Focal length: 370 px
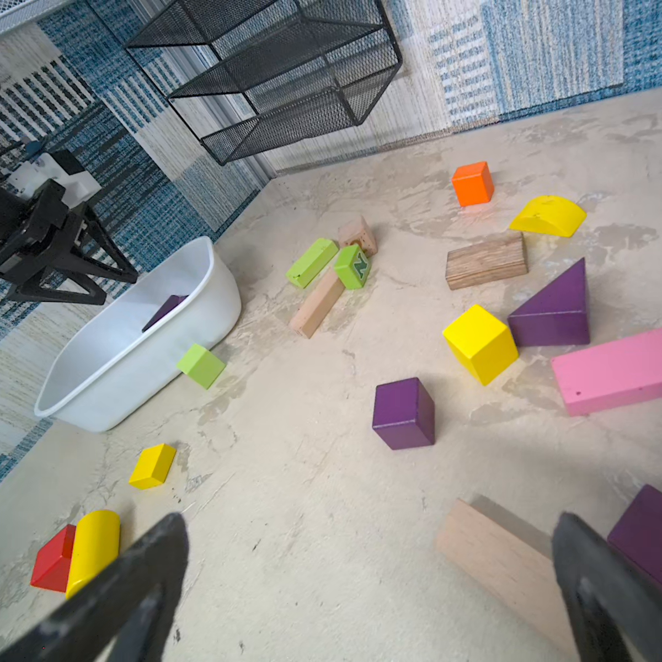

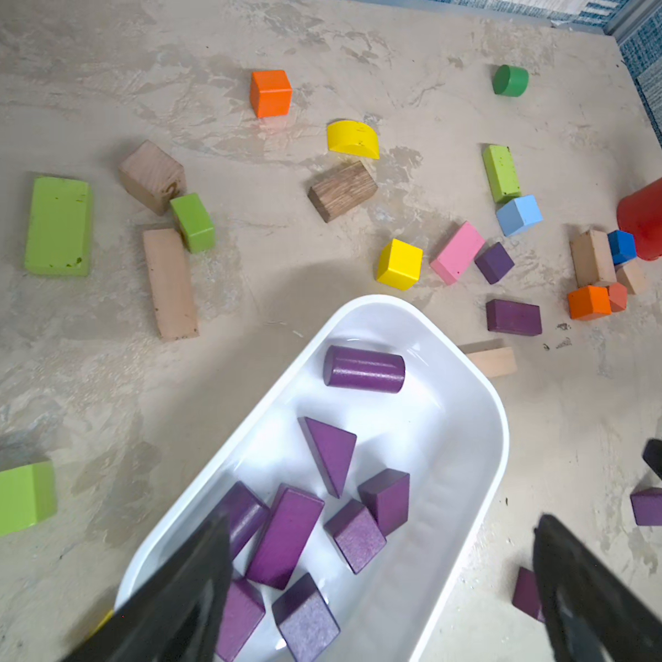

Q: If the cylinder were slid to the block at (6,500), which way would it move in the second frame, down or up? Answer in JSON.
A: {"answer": "down"}
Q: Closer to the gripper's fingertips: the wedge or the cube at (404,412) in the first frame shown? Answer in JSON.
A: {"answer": "cube"}
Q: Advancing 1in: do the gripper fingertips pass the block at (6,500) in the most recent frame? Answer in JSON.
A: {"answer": false}
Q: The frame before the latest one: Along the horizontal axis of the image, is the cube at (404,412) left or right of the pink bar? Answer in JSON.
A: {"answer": "left"}
